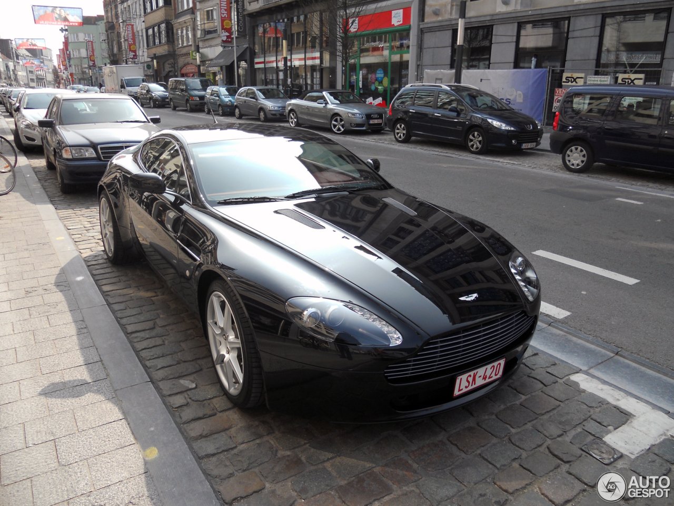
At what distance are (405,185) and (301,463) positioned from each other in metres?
7.29

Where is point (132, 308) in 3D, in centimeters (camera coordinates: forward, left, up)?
(437, 172, -46)

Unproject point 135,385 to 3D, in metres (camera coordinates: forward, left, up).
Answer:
(3.19, 1.23, -0.81)

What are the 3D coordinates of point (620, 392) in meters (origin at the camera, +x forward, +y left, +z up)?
(3.16, -1.72, -0.85)

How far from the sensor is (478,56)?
69.7 feet

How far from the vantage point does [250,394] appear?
109 inches

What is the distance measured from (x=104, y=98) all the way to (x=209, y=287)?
8266 mm

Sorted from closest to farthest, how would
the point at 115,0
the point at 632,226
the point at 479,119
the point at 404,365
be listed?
1. the point at 404,365
2. the point at 632,226
3. the point at 479,119
4. the point at 115,0

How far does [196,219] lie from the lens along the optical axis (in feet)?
11.2

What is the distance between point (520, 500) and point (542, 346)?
5.28ft

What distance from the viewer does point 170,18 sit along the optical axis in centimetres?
5581

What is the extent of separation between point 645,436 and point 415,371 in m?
1.38

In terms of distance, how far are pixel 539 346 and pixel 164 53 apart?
202 ft

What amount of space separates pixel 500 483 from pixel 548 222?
5296mm

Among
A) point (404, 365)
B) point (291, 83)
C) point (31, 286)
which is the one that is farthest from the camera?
point (291, 83)

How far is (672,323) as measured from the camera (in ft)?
13.6

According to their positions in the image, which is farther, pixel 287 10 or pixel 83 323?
pixel 287 10

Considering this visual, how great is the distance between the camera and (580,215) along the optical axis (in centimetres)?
744

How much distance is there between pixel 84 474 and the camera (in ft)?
8.18

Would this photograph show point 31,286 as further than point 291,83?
No

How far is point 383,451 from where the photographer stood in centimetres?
264

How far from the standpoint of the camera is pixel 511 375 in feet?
9.55

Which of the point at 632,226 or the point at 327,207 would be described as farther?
the point at 632,226
